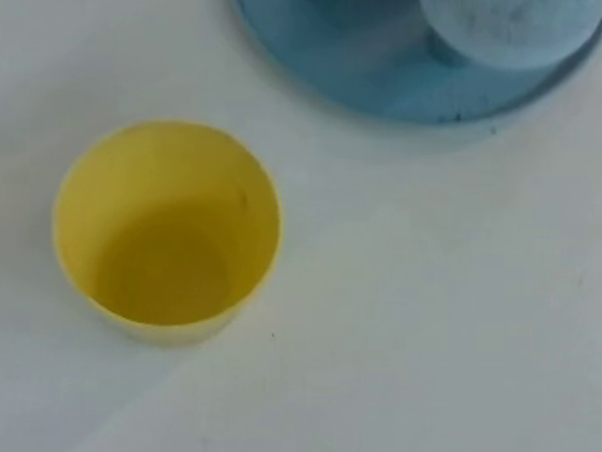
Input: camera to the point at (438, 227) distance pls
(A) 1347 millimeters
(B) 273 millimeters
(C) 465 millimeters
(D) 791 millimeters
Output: (C) 465 millimeters
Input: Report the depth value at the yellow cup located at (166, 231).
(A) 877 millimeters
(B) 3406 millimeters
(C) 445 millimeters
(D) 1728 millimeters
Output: (C) 445 millimeters
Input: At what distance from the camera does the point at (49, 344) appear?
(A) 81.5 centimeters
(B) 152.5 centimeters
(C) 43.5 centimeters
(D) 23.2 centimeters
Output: (C) 43.5 centimeters
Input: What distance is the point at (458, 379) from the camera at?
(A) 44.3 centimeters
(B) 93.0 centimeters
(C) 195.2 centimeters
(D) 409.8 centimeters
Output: (A) 44.3 centimeters
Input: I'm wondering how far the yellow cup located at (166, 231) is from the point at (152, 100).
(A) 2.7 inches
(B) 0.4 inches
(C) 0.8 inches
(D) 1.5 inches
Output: (A) 2.7 inches
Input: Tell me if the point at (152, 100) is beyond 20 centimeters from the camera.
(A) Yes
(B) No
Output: (A) Yes
